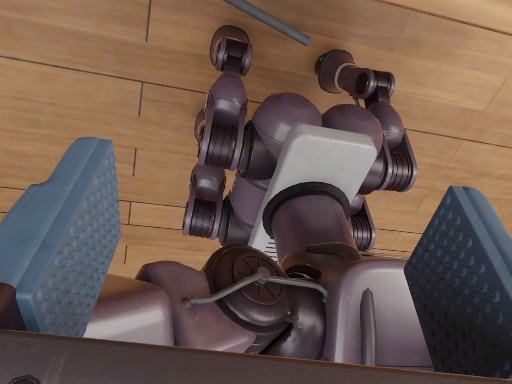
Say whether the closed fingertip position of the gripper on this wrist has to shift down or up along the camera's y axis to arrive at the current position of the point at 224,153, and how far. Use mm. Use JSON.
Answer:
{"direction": "up", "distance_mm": 85}

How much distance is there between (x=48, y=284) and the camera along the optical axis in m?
0.083

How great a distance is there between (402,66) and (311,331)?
3.917 ft

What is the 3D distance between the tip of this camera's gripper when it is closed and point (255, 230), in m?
0.867

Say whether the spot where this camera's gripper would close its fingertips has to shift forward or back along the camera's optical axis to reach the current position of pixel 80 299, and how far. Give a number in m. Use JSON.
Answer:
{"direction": "back", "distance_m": 0.029}

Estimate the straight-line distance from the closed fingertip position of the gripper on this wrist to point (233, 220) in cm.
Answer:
88.9

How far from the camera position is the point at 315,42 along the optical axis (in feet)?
4.306

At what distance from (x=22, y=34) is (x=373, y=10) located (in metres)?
1.012

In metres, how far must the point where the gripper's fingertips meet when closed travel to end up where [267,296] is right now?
0.303

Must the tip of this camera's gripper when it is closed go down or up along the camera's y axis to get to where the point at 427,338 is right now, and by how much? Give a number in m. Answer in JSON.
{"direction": "down", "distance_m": 0.037}

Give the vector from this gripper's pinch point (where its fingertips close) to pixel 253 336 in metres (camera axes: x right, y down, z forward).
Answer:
(-0.008, 0.128, 0.267)

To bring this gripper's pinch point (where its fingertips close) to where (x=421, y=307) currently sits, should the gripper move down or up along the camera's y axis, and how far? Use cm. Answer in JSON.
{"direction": "down", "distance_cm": 2.9}

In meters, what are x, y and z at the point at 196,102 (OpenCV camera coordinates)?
(-0.196, -0.295, 1.407)

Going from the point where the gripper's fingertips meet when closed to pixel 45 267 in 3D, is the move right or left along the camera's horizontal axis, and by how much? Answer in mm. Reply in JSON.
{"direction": "left", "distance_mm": 46}

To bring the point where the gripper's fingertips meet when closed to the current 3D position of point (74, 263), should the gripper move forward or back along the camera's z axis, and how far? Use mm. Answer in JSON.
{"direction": "back", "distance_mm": 37}

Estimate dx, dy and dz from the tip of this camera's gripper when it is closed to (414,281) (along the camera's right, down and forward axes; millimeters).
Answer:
(45, 23, 5)

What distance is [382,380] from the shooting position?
0.065 meters

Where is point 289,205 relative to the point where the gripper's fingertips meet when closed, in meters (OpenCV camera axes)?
(0.063, 0.022, 0.750)

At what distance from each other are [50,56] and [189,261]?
3.403 ft

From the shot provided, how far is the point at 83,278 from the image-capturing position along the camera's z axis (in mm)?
102
